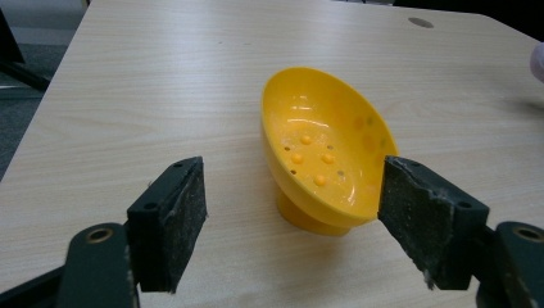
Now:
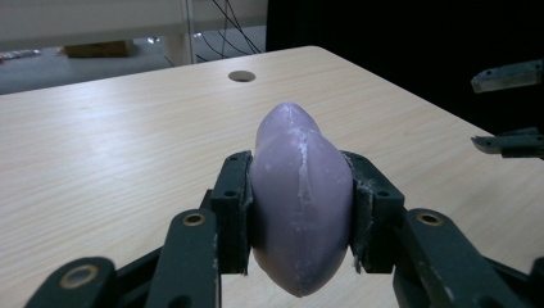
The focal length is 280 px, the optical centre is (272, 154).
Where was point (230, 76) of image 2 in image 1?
[410, 20]
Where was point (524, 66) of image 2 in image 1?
moved
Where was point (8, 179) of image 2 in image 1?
[268, 43]
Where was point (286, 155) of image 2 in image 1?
out of view
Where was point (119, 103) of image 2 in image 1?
[324, 16]
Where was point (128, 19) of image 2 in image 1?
out of view
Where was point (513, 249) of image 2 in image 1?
out of view
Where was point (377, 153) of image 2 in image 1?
out of view
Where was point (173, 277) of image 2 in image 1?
on the gripper
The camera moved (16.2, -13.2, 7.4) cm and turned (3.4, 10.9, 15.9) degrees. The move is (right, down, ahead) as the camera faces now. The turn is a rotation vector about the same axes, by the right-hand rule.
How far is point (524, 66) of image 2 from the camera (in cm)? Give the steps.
Same point in image 1: it moved, so can't triangulate
Estimated depth ≈ 20.1 cm
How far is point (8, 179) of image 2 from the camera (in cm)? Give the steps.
Same point in image 1: (268, 43)
Lens distortion: small
Corrected for the turn = (268, 43) rotated by (-3.4, -10.9, -15.9) degrees = (187, 71)
Parallax in x = 187 - 8 = 179 px
Pixels from centre = 187 - 272 = -85 px
Depth = (focal length · move right - pixels from centre · move ahead) / parallax = (280 · 16.2 - (-85) · 7.4) / 179 = (4536 - (-629)) / 179 = 5165 / 179 = 28.9 cm
